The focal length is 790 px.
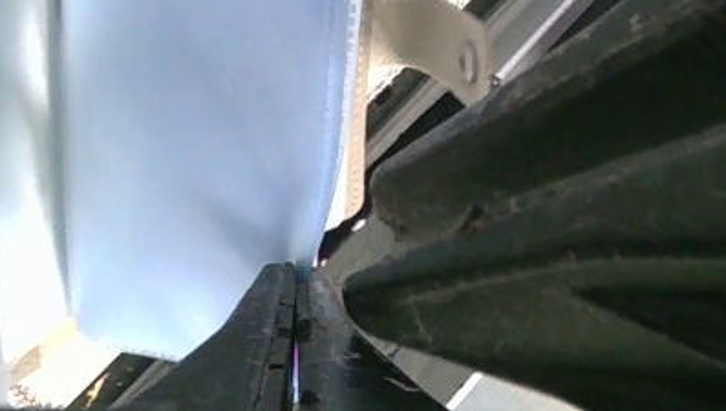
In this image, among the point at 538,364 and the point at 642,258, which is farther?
the point at 538,364

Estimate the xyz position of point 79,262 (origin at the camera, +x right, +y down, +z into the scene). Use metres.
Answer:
(-0.061, 0.012, 0.165)

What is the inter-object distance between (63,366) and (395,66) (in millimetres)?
118

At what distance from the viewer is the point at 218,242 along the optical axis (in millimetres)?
151

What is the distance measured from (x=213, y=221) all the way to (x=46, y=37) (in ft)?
0.16

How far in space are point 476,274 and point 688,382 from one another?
26 mm

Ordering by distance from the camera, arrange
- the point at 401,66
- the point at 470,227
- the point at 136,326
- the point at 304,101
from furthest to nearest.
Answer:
the point at 401,66 > the point at 136,326 > the point at 304,101 > the point at 470,227

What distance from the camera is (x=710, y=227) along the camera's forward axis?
65 mm

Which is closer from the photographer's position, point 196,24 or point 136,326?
point 196,24

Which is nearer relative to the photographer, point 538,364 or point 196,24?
point 538,364

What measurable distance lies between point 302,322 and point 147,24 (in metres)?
0.07

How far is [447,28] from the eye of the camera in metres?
0.21

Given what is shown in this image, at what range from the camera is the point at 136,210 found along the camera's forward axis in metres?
0.15

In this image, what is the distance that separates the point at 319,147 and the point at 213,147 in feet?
0.07

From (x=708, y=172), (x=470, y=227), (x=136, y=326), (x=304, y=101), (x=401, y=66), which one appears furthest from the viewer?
(x=401, y=66)

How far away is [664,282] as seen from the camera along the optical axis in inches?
2.92

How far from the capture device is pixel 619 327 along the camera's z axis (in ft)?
0.28

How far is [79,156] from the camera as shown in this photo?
15.4 centimetres

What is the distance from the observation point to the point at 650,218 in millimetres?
70

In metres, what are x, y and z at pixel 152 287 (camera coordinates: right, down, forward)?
(-0.044, 0.017, 0.161)

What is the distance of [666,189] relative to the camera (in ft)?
0.23

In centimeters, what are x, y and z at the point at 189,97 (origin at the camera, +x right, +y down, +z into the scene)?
(-3.2, -2.0, 14.3)
